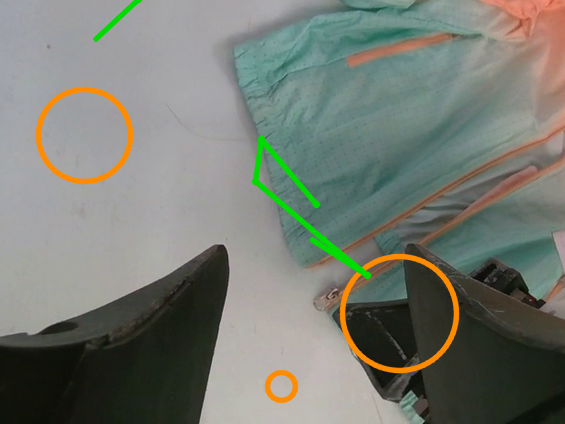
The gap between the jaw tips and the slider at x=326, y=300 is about 21.7 cm.
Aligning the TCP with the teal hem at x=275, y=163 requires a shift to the left.
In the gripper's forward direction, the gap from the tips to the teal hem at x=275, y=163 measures 16.8 cm.
